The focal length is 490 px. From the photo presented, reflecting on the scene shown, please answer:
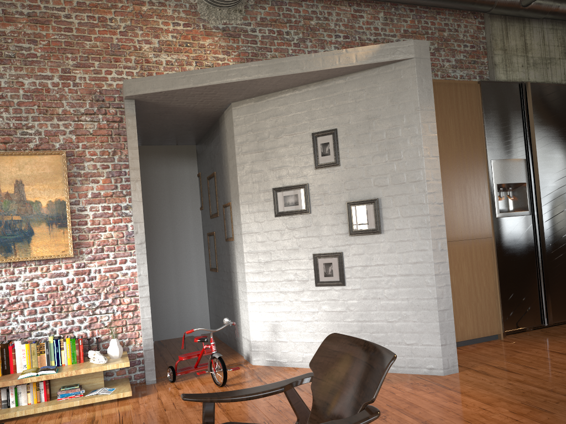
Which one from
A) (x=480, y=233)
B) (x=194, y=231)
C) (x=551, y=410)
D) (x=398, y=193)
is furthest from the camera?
(x=194, y=231)

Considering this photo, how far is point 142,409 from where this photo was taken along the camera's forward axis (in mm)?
4233

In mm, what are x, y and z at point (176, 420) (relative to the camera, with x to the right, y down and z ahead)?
(-853, 1538, 3907)

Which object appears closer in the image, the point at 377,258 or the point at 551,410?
the point at 551,410

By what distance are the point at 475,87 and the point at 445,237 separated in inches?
86.4

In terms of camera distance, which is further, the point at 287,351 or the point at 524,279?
the point at 524,279

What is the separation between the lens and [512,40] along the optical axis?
7009mm

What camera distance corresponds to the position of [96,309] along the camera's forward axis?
16.4 ft

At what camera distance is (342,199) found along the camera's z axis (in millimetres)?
4917

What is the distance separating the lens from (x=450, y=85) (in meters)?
5.58

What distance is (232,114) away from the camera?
551cm

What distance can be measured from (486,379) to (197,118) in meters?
4.32

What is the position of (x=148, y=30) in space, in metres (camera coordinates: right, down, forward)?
(-1.46, -2.15, 5.33)

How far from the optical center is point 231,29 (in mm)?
5658

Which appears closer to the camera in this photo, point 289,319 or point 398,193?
point 398,193

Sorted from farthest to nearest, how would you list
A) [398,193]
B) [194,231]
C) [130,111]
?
1. [194,231]
2. [130,111]
3. [398,193]

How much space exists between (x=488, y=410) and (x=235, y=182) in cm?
341

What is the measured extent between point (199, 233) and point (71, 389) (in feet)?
11.5

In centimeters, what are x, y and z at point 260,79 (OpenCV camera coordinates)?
(-22, -146, 481)

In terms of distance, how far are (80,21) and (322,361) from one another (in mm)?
4374

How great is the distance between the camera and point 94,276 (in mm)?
5018

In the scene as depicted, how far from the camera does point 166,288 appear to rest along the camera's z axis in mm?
7435

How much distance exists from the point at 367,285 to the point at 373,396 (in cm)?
266
